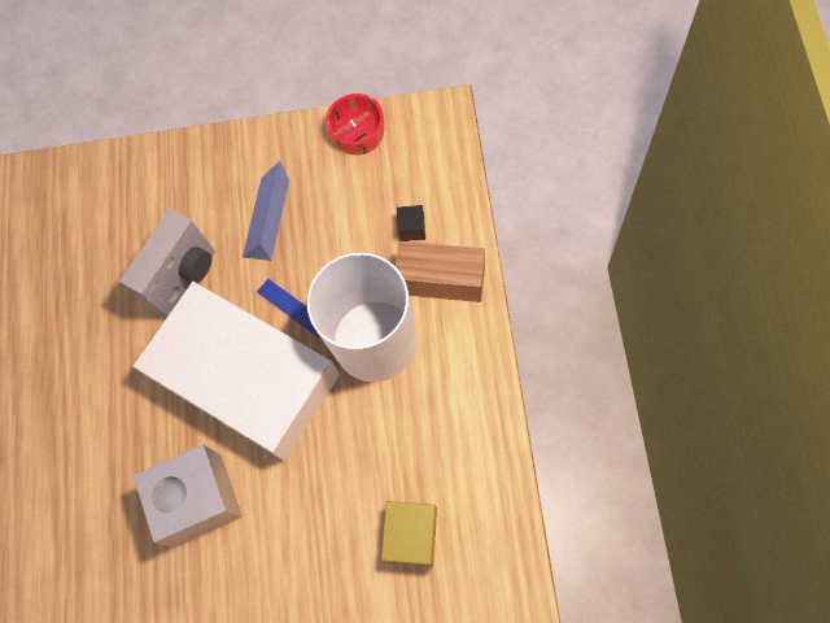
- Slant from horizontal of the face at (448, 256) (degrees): 0
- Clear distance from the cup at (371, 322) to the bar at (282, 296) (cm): 1.0
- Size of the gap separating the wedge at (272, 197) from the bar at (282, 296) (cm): 2.3
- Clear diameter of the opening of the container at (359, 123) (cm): 6.2
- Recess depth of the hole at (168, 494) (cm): 1.5
